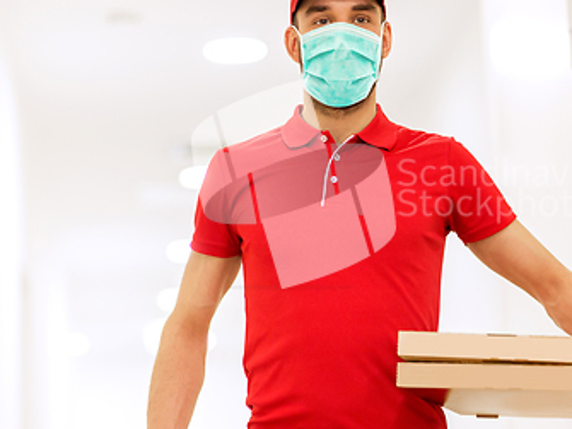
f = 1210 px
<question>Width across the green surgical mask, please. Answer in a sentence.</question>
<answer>Measured across, the green surgical mask comes to 0.19 m.</answer>
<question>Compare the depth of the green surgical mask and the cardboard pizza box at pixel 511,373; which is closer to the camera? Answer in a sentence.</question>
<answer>Comparing the green surgical mask and the cardboard pizza box at pixel 511,373, the smaller distance from the camera belongs to the cardboard pizza box.</answer>
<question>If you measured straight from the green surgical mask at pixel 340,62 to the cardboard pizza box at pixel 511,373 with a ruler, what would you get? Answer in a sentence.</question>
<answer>The distance of the green surgical mask at pixel 340,62 from the cardboard pizza box at pixel 511,373 is about 0.79 m.</answer>
